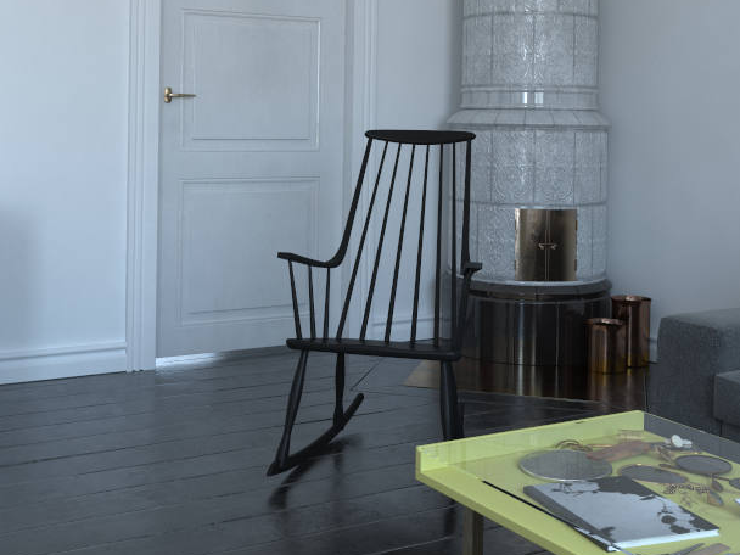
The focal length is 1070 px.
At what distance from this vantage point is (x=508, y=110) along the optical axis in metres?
4.62

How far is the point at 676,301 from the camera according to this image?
185 inches

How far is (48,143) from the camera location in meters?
4.11

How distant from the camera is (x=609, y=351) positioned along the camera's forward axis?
15.0ft

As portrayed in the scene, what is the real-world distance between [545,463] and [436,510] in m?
7.38

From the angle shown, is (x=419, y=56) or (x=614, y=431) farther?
(x=614, y=431)

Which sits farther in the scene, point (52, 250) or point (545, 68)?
point (545, 68)

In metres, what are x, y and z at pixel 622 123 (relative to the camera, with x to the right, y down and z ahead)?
(1.14, -0.70, 4.86)

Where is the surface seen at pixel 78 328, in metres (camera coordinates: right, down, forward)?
(-1.16, 0.20, 4.29)

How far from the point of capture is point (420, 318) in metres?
5.13

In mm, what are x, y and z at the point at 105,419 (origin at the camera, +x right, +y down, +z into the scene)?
(-907, 480, 3735)

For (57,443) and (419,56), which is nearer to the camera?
(57,443)

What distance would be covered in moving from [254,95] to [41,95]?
0.94 meters

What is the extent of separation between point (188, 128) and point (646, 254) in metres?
2.08

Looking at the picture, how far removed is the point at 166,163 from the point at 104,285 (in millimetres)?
561

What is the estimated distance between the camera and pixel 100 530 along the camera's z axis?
110 inches

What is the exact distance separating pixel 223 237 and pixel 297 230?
0.36 meters

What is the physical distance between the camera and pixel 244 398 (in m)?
4.04

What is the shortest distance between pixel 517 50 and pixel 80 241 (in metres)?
2.00

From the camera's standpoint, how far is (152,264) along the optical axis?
4.38 meters

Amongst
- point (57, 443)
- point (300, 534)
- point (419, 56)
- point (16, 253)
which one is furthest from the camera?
point (419, 56)

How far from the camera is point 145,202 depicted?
4.33 metres

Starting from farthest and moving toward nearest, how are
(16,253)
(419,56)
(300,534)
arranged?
(419,56) > (16,253) > (300,534)
